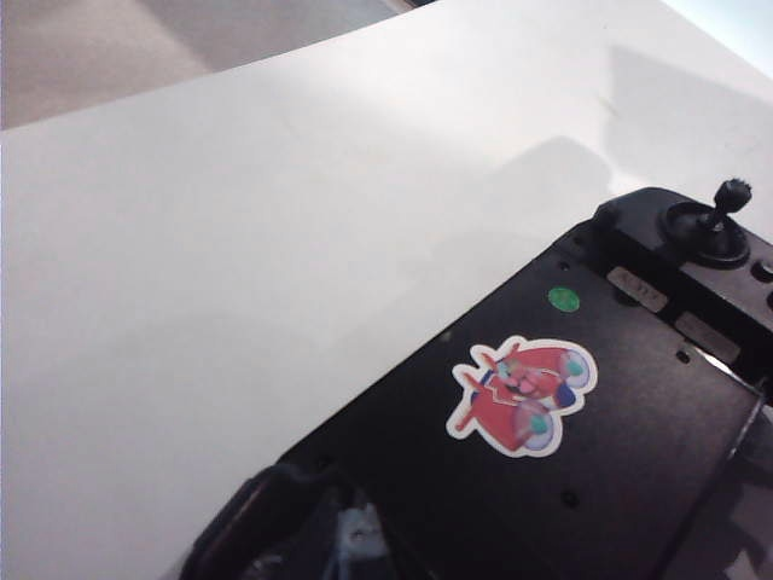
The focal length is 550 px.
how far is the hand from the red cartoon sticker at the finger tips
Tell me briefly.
Looks like 7.0 cm.

